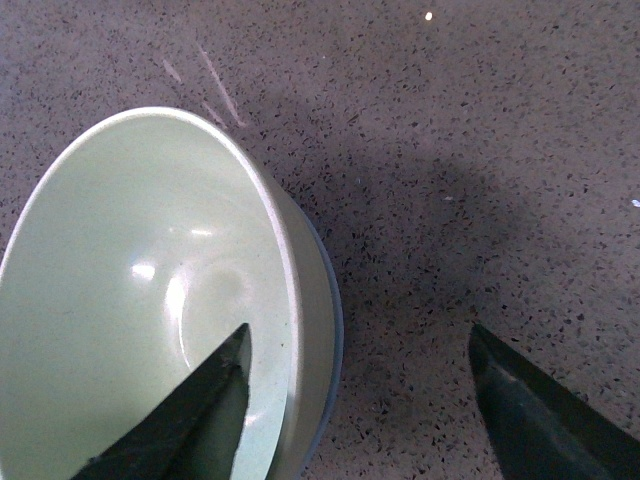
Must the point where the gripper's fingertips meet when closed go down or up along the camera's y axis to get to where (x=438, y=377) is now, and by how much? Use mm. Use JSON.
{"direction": "down", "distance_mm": 32}

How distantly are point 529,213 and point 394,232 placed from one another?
58 mm

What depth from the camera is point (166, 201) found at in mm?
170

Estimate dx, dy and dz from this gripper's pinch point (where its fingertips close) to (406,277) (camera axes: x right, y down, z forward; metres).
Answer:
(0.030, -0.008, 0.075)

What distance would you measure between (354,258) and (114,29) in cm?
21.2

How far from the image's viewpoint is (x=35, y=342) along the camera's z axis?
150mm

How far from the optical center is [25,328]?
147 millimetres

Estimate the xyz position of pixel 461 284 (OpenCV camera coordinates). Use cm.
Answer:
(6.0, 1.7, 17.0)

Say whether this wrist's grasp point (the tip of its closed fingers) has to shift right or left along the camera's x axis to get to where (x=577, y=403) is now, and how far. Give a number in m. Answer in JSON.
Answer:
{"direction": "right", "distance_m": 0.039}

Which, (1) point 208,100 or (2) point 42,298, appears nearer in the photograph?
(2) point 42,298

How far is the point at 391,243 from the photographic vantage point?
18.1cm

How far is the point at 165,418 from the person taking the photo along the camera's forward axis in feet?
0.224

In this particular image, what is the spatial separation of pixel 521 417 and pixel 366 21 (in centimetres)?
20.5

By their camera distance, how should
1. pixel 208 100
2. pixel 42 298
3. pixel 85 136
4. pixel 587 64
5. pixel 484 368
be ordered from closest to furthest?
pixel 484 368 < pixel 85 136 < pixel 42 298 < pixel 587 64 < pixel 208 100

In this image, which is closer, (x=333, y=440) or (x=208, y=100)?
(x=333, y=440)

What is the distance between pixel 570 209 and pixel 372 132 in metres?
0.095

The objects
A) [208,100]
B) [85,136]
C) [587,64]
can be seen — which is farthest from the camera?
[208,100]

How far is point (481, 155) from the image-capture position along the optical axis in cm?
18.2

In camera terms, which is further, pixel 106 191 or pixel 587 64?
pixel 587 64

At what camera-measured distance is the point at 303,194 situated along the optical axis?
0.640ft

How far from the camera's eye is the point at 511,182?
177mm

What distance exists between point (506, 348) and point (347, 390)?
91 millimetres

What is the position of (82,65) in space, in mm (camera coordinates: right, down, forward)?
(-148, -112, 245)

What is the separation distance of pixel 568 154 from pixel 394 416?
13.7cm

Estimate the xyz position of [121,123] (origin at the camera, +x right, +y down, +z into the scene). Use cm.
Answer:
(-6.2, -3.8, 12.3)

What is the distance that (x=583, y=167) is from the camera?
0.564 feet

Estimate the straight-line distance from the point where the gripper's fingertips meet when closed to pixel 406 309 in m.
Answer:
0.078
